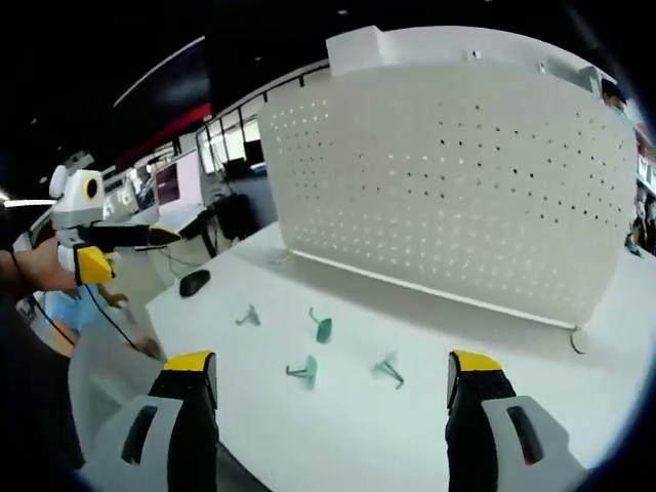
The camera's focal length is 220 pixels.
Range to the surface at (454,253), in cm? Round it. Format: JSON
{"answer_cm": 30}
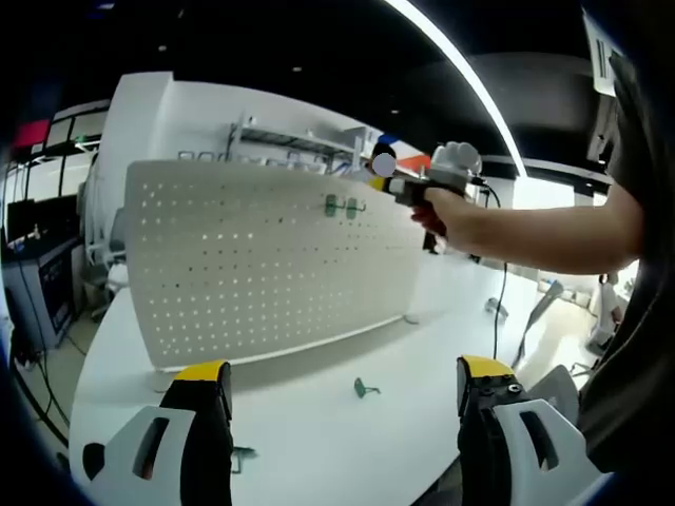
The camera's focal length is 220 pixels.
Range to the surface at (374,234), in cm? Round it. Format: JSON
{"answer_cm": 52}
